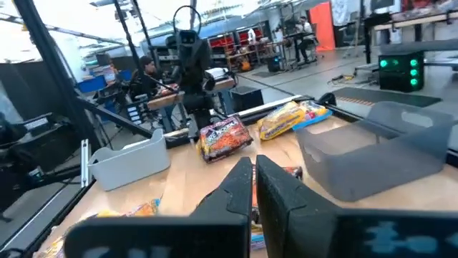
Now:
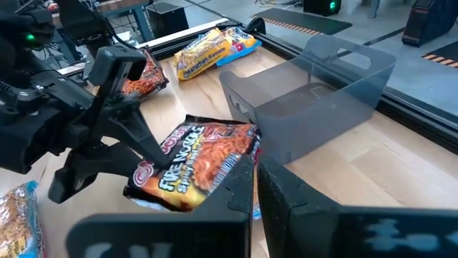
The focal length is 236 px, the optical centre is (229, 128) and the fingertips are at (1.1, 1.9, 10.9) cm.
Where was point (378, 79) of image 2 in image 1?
[435, 132]
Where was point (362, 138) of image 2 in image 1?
[433, 187]
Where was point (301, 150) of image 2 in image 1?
[367, 190]
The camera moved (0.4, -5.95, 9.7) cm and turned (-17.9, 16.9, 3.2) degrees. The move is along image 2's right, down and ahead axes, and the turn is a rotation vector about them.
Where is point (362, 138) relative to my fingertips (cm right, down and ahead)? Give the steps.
Same point in image 1: (433, 187)
Lens distortion: small
With the camera's turn undone = (433, 187) rotated by (17.9, -16.9, -3.2) degrees = (332, 100)
Parallax in y = 100 − 138 = -38 px
Pixels from centre = 100 − 128 = -28 px
Depth = (focal length × move down − pixels from centre × move ahead) ÷ parallax = (236 × (-5.95) − (-28) × 9.7) ÷ (-38) = (-1404.2 − (-271.6)) ÷ (-38) = -1132.6 ÷ (-38) = 29.8 cm
Right of the camera ≈ 17.1 cm
Down from the camera ≈ 1.3 cm
From the fingertips = (right, down, depth) − fingertips = (17.1, 1.3, 29.8) − (1.1, 1.9, 10.9) = (16.0, -0.6, 18.9) cm
Between the fingers? no
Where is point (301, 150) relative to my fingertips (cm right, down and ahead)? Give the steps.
Same point in image 1: (367, 190)
Lens distortion: small
With the camera's turn undone = (367, 190) rotated by (17.9, -16.9, -3.2) degrees = (284, 107)
Parallax in y = 107 − 150 = -43 px
Pixels from centre = 107 − 128 = -21 px
Depth = (focal length × move down − pixels from centre × move ahead) ÷ parallax = (236 × (-5.95) − (-21) × 9.7) ÷ (-43) = (-1404.2 − (-203.7)) ÷ (-43) = -1200.5 ÷ (-43) = 27.9 cm
Right of the camera = (x − centre x) × depth ÷ focal length = (301 − 229) × 27.9 ÷ 236 = 8.5 cm
Down from the camera = (y − centre y) × depth ÷ focal length = (150 − 128) × 27.9 ÷ 236 = 2.6 cm
From the fingertips = (right, down, depth) − fingertips = (8.5, 2.6, 27.9) − (1.1, 1.9, 10.9) = (7.4, 0.7, 17.0) cm
Between the fingers? no
